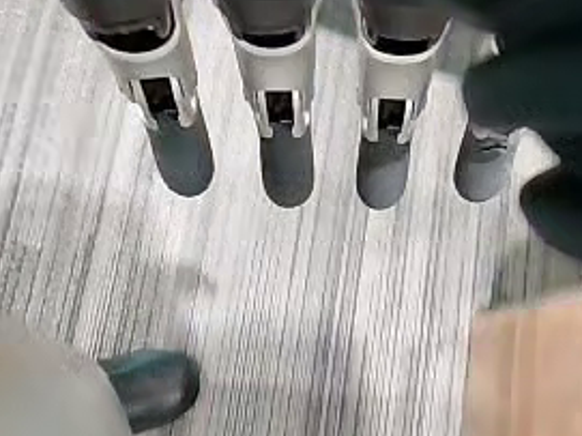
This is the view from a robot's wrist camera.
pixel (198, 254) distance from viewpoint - 0.569 m
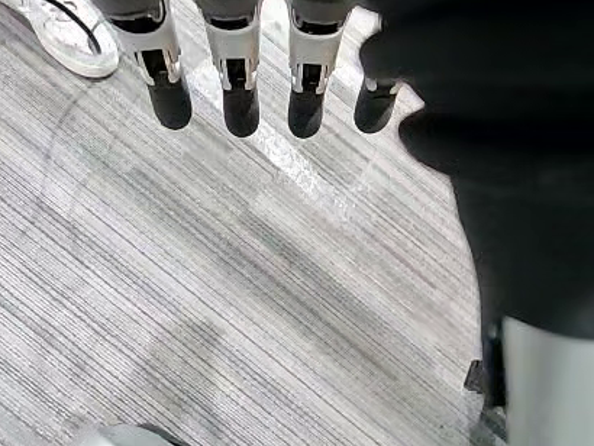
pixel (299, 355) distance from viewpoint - 0.603 m
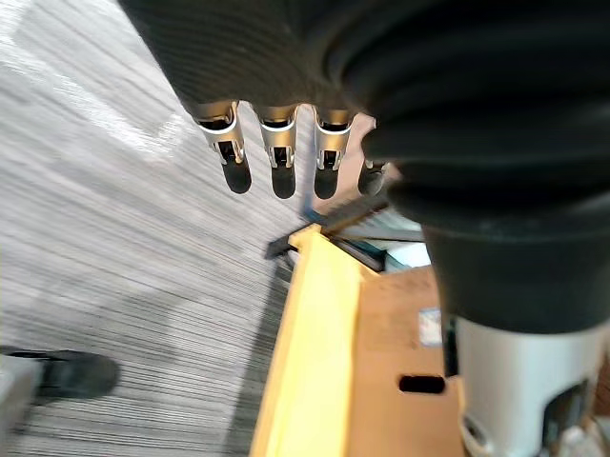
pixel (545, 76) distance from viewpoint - 0.041 m
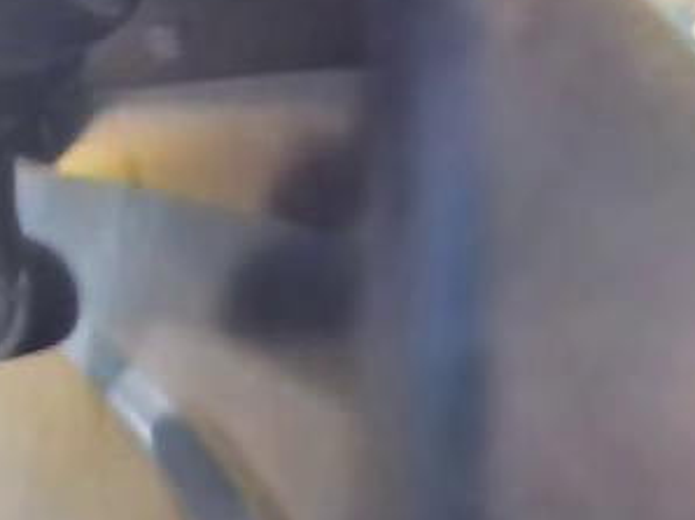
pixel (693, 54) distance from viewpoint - 0.090 m
